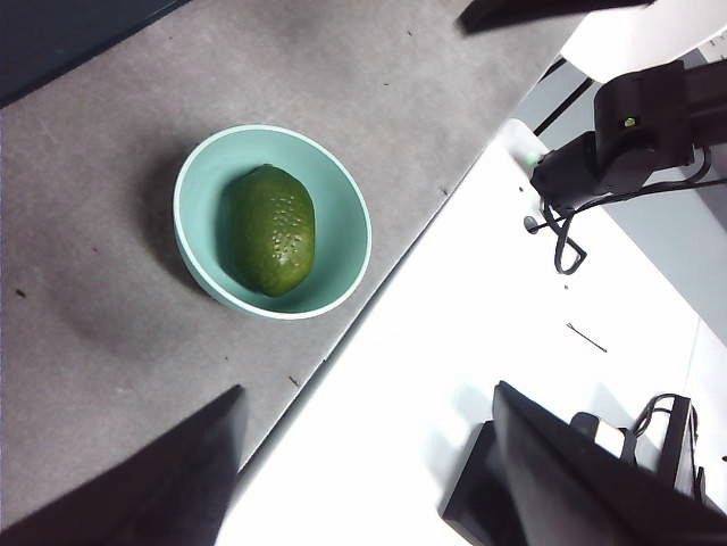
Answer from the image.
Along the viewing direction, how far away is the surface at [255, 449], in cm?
30.6 centimeters.

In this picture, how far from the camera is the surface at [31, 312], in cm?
26.9 centimeters.

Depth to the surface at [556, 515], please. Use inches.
3.5 inches.

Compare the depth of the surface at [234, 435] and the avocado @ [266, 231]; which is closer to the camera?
The surface at [234, 435].

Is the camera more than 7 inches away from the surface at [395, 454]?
Yes.

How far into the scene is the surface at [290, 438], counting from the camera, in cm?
32.0 centimeters.

